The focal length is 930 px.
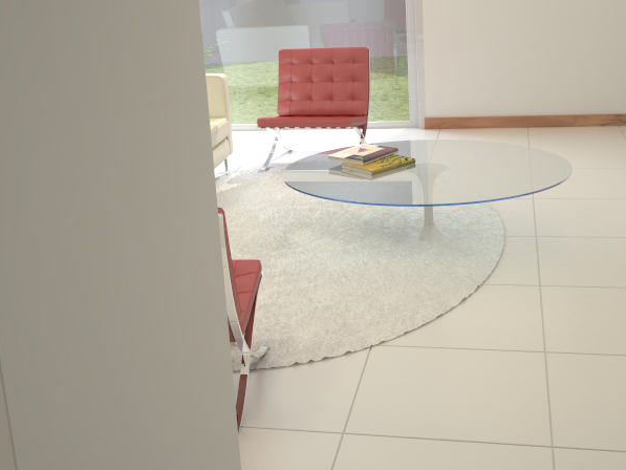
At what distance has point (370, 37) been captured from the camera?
765 centimetres

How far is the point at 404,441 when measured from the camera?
10.6 ft

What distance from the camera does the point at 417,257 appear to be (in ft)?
16.0

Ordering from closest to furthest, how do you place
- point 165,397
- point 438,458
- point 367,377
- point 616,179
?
point 165,397 → point 438,458 → point 367,377 → point 616,179

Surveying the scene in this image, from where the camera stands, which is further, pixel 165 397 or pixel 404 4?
pixel 404 4

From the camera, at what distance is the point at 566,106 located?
746cm

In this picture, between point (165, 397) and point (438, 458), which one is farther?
point (438, 458)

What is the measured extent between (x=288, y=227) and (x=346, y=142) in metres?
2.16

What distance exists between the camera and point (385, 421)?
11.0 feet

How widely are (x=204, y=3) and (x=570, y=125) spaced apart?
3.21 metres

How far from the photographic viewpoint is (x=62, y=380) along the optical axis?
121 cm

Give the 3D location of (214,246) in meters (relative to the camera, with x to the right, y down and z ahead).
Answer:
(-0.19, 0.02, 1.81)

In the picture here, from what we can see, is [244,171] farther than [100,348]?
Yes

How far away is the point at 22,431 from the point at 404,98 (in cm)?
688

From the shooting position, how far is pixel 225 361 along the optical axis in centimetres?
190

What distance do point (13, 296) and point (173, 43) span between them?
0.65 metres

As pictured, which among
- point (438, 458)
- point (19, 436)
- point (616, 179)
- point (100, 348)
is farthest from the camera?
point (616, 179)

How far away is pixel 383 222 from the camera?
5.44m

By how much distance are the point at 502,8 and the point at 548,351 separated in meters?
4.20

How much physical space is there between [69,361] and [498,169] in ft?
12.9

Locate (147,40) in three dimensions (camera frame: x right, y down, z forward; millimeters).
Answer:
(-265, -311, 1460)

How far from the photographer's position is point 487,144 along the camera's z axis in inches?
215

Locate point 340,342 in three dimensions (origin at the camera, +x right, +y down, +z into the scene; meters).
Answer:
(0.11, 0.45, 3.97)
